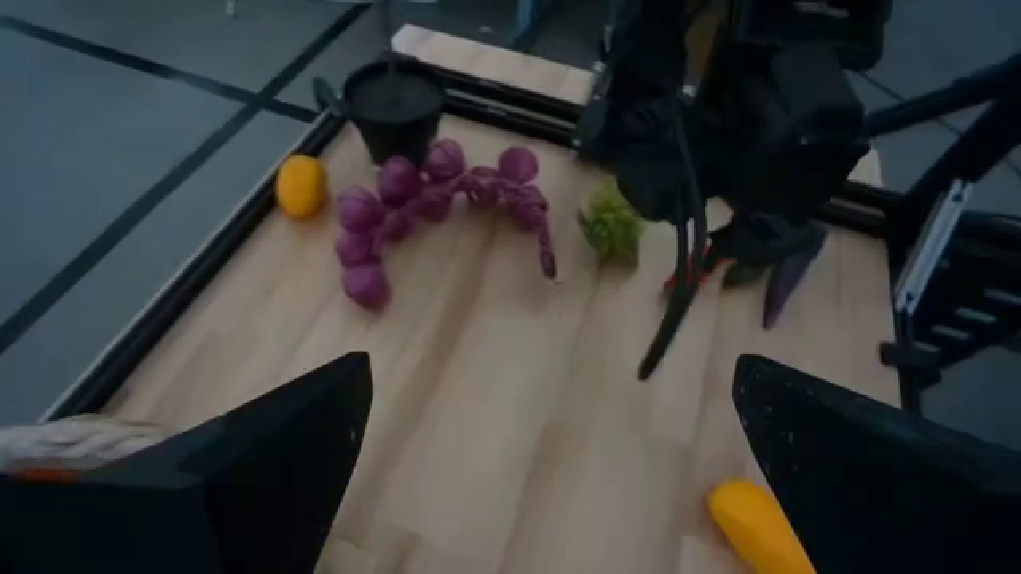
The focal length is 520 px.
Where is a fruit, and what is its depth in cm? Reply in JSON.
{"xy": [303, 172], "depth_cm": 58.9}
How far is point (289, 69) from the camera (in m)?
2.180
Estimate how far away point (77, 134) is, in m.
1.848
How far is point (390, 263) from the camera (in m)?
0.581
